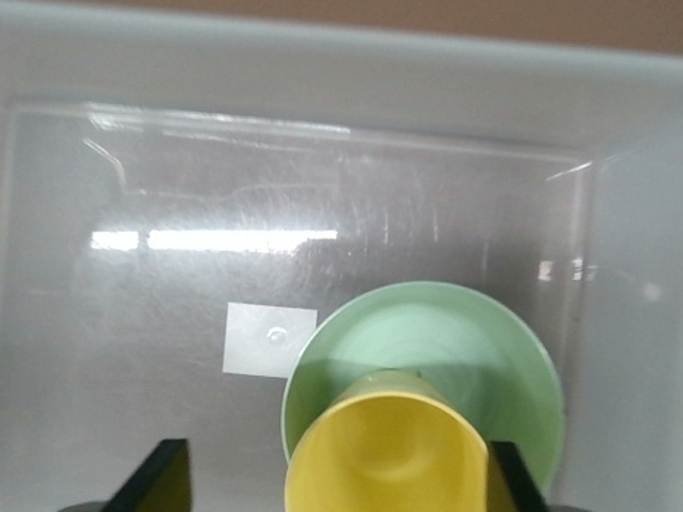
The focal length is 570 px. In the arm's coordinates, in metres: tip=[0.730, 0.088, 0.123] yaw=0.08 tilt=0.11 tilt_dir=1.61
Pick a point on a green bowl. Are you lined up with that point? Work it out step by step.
Green bowl: at (486, 348)
Going straight down, the gripper lands at: (352, 397)
Offset right in the picture ≈ 0.067 m
Offset up in the picture ≈ 0.023 m
Picture right, in the arm's axes = (cos(yaw), sin(yaw)) = (cos(0.08), sin(0.08)) = (0.997, 0.080)
Picture up, in the arm's axes = (-sin(yaw), cos(yaw)) = (-0.080, 0.997)
Move = offset right * picture right + offset up * picture up = 0.067 * (0.997, 0.080) + 0.023 * (-0.080, 0.997) = (0.065, 0.028) m
New position = tip + move = (0.730, 0.088) + (0.065, 0.028) = (0.795, 0.116) m
Distance to move = sqrt(0.065^2 + 0.028^2) = 0.071 m
Lined up (within 0.02 m)? 0.071 >= 0.02, so no
